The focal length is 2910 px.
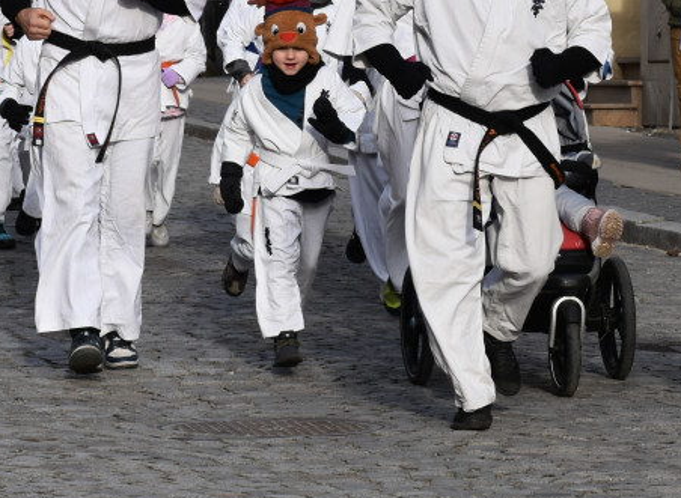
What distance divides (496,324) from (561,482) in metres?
1.65

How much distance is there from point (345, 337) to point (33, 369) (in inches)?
60.5

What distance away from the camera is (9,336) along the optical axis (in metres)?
12.2

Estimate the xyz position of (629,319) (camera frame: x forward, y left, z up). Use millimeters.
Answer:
(10510, -1039, -255)

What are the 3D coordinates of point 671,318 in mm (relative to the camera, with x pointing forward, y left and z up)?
(12729, -1442, -302)

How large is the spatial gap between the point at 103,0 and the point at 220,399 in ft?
5.60

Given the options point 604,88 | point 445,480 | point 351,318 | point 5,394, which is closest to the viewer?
point 445,480

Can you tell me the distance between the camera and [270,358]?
37.7ft

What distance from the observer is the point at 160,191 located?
53.6ft

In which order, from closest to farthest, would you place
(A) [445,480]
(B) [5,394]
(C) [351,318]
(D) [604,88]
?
(A) [445,480] → (B) [5,394] → (C) [351,318] → (D) [604,88]

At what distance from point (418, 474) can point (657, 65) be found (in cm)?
1571

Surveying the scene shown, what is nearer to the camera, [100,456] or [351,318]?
[100,456]

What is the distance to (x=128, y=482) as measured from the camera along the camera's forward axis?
8476 mm

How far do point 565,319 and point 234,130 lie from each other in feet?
6.32

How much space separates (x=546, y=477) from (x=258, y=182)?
3091 mm

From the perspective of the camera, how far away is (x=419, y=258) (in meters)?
9.59

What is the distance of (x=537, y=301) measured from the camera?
10293 mm

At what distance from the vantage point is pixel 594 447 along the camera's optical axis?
360 inches

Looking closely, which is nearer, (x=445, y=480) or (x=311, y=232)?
(x=445, y=480)

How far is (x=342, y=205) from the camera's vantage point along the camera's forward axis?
18392 mm

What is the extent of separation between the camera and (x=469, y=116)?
9662 millimetres

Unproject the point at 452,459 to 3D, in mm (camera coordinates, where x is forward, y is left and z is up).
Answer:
(8918, -343, -644)

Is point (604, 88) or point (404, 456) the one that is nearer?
point (404, 456)
